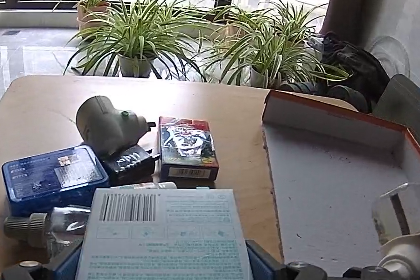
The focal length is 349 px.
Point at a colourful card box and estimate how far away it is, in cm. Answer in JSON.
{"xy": [188, 148], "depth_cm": 35.9}
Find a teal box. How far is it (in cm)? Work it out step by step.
Position in the image: (164, 260)
Edges: (78, 268), (249, 265)
Apparent span = sqrt((249 - 78)^2 + (268 - 265)^2) = 171 px
Physical span ≈ 5.9 cm
Distance from the camera = focal length * physical span / apparent span = 349 * 5.9 / 171 = 12.0 cm
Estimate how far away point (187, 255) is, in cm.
11.9
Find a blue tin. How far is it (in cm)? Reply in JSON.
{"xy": [54, 176], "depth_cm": 28.2}
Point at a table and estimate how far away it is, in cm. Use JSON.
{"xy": [236, 130], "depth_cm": 43.5}
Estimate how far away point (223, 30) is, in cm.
138.1
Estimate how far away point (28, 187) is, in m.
0.267
